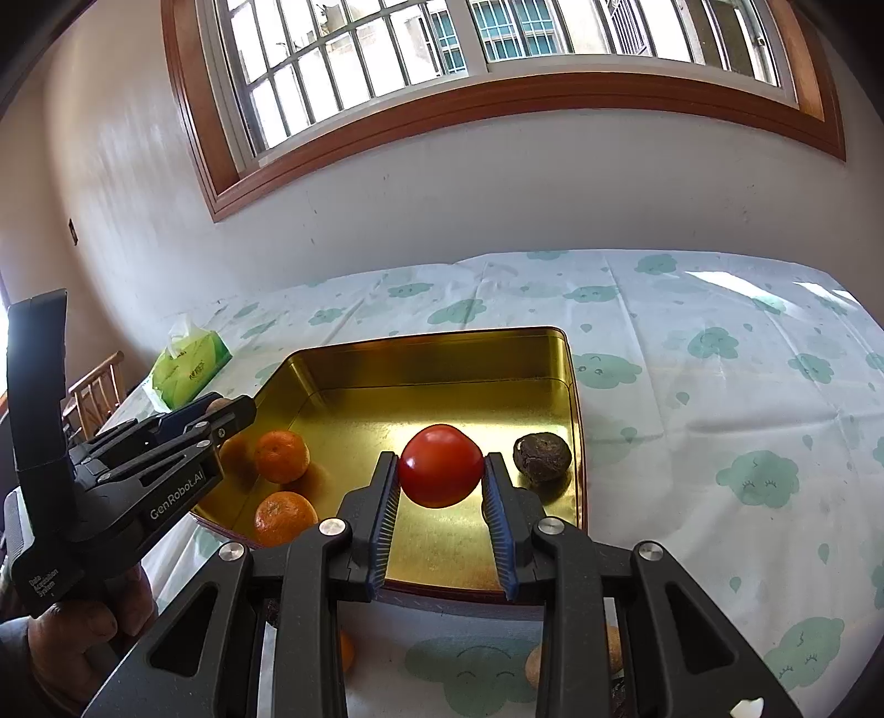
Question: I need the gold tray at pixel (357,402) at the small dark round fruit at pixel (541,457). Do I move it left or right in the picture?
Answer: right

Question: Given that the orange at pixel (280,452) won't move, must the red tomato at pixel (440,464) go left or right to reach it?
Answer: left

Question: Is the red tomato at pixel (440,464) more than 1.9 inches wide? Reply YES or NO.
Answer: NO

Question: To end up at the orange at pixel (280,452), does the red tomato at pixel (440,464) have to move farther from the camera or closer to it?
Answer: farther

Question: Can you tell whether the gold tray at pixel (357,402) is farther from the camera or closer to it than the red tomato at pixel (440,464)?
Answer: farther

